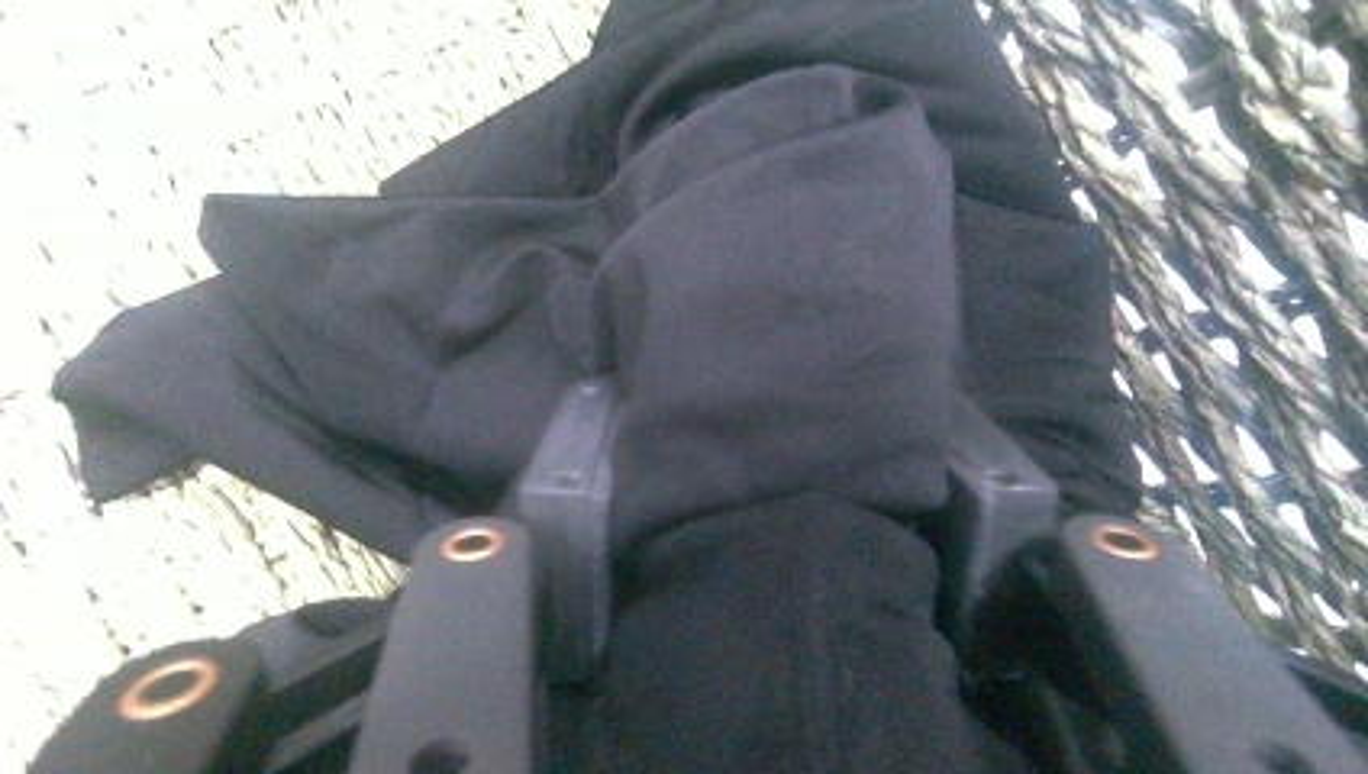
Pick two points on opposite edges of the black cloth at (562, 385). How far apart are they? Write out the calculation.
Real size ≈ 16.7 cm
Edges: (56, 385), (1111, 385)
Size in the image = 1111 − 56 = 1055 px
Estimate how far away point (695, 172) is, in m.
0.094
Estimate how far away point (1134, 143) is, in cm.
9.8
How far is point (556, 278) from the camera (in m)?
0.118
